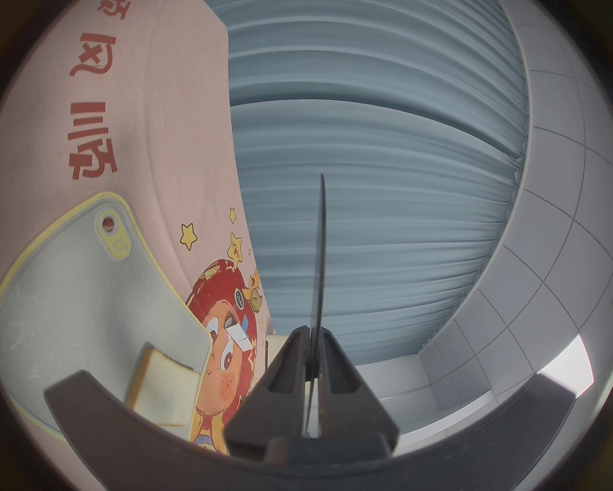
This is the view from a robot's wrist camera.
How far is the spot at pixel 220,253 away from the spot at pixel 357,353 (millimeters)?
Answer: 2512 mm
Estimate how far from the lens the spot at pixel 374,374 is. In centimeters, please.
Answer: I'd estimate 218.9 cm.
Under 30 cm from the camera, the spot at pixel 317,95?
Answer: no
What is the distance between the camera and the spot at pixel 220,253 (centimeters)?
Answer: The depth is 29.5 cm.
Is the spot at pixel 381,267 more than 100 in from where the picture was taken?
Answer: no
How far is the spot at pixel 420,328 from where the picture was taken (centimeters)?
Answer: Estimated at 183.3 cm.
